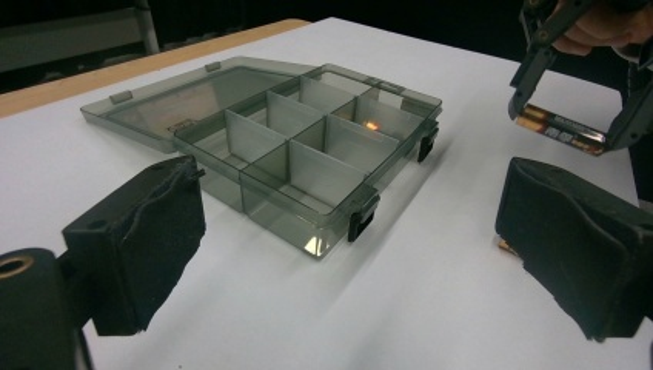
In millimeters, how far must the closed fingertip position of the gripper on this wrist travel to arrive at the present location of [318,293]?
94

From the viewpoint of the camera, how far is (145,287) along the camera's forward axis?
0.227 ft

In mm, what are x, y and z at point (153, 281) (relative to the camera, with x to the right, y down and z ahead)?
(-37, 21, 72)

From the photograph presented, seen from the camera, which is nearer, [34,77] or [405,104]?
[405,104]

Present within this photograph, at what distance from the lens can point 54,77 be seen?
1533mm

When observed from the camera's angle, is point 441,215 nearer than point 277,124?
Yes

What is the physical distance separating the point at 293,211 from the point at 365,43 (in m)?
0.474

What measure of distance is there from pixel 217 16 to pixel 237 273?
2192 millimetres

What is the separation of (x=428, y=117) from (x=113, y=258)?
0.861ft

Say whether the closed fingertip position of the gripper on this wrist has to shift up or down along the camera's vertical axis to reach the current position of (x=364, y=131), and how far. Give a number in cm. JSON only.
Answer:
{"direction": "up", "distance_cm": 4.6}

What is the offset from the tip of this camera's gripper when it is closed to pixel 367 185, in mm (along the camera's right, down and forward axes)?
(15, -6, 91)

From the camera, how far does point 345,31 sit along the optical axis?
0.627 meters

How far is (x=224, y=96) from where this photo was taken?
365mm

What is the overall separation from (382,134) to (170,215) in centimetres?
19.1

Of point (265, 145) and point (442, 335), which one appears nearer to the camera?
point (442, 335)

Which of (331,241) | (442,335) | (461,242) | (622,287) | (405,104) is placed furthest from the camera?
(405,104)

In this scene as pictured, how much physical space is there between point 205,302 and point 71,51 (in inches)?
74.08

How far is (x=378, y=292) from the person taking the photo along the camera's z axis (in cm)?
19.2

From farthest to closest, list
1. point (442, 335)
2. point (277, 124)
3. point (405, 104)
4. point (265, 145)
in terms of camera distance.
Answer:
1. point (405, 104)
2. point (277, 124)
3. point (265, 145)
4. point (442, 335)

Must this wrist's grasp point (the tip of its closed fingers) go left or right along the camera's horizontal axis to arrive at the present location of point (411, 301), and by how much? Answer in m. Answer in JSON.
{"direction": "right", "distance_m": 0.039}

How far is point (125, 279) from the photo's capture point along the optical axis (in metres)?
0.063

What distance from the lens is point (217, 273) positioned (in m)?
0.192

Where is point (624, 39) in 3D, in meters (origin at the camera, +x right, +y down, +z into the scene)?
(0.202, -0.098, 0.224)

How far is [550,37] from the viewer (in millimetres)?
195

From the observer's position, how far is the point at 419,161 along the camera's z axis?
293 millimetres

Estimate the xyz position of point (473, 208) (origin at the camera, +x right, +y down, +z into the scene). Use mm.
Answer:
(114, 19, 256)

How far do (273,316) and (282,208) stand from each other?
5.7 centimetres
